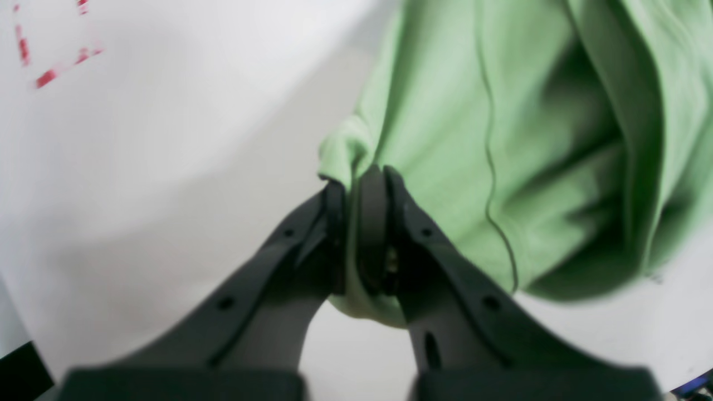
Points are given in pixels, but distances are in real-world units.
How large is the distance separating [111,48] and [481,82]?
25.5cm

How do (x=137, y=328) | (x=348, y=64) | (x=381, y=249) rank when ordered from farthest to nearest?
1. (x=137, y=328)
2. (x=348, y=64)
3. (x=381, y=249)

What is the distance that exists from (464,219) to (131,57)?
0.833 ft

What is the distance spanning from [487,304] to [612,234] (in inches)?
6.19

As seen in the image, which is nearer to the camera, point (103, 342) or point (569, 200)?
point (569, 200)

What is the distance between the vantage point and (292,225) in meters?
0.09

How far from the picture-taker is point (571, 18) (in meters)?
0.15

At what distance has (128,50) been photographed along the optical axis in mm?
214

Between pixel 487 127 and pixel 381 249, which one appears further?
pixel 487 127

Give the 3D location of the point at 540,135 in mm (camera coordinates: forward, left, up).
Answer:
(163, -96, 37)

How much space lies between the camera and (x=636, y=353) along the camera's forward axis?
0.635ft

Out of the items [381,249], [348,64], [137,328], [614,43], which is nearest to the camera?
[381,249]

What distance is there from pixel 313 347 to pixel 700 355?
25.8 cm

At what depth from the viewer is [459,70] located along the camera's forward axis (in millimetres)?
147

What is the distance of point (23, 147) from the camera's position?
0.25 m

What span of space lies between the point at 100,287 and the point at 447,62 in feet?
1.09

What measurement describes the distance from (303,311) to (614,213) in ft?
0.58

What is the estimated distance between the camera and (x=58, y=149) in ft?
0.80

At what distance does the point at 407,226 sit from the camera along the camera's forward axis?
0.288 feet

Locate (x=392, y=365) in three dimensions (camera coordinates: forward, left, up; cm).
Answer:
(22.7, -2.3, -12.1)

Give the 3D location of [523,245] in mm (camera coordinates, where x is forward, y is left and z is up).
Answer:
(166, -88, -23)

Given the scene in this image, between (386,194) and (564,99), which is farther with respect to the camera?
(564,99)

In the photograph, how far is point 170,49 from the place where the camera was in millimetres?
209
